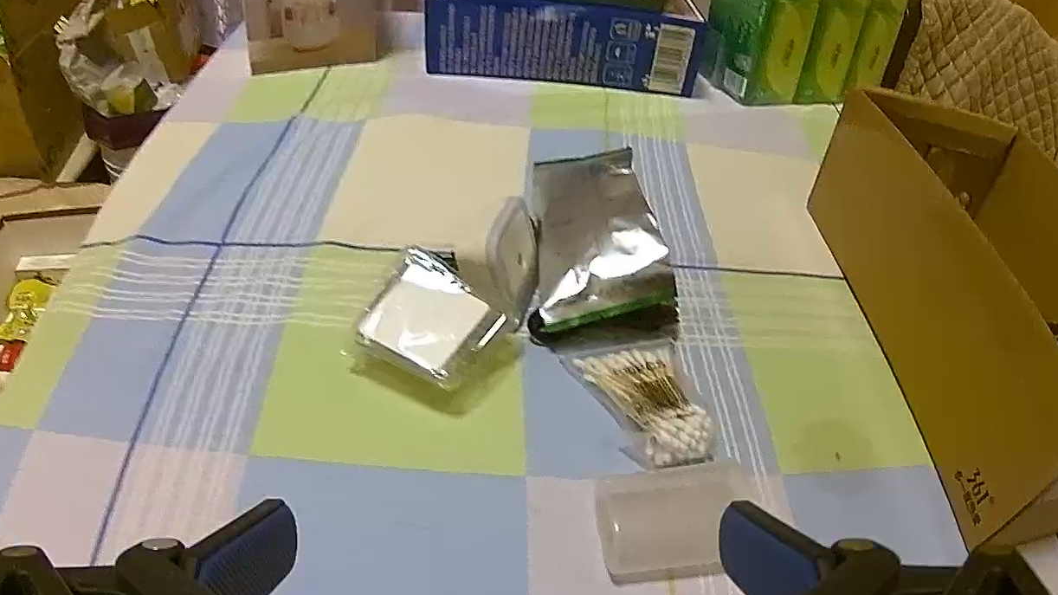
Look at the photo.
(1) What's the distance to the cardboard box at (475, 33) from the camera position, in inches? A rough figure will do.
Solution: Roughly 23 inches.
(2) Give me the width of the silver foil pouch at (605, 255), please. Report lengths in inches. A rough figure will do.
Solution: Maybe 3 inches.
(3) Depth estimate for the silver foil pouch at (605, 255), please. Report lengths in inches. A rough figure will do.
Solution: Looks like 15 inches.
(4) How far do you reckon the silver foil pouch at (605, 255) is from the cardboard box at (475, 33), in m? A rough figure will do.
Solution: About 0.34 meters, straight-line.
